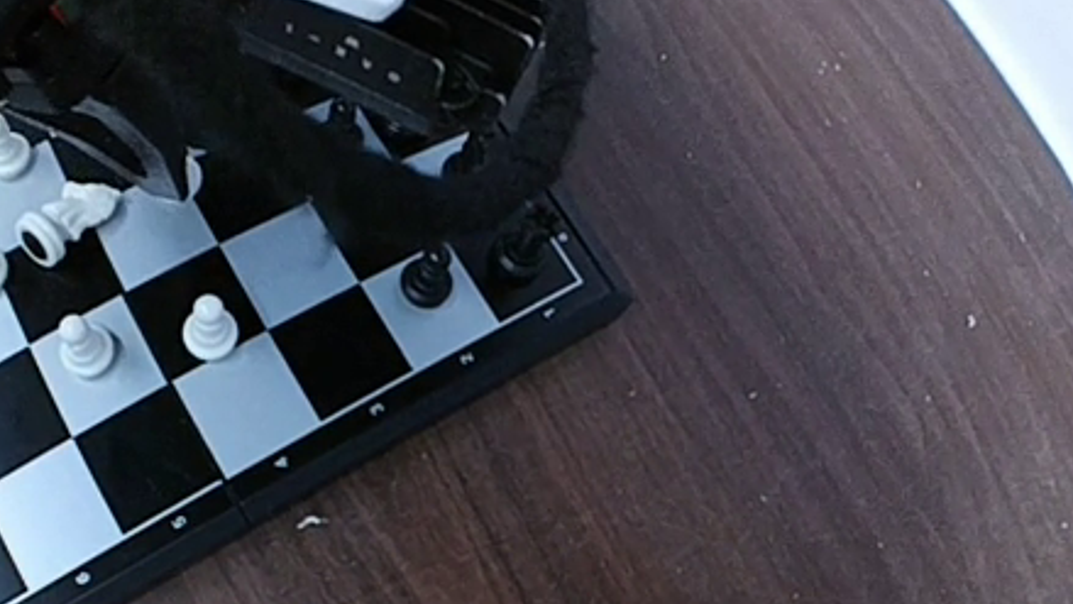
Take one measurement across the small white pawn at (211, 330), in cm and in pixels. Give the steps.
Actual size ≈ 1.8 cm
Edges: (211, 297), (211, 360)
Size in pixels = 360 − 297 = 63 px
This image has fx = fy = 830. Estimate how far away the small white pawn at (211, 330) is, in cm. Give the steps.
Depth = focal length × actual size / size in pixels = 830 × 1.8 / 63 = 23.7 cm
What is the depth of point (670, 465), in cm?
27.6
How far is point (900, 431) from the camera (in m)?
0.306
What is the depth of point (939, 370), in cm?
32.0
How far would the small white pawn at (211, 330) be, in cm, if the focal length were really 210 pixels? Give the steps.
Depth = focal length × actual size / size in pixels = 210 × 1.8 / 63 = 6.0 cm
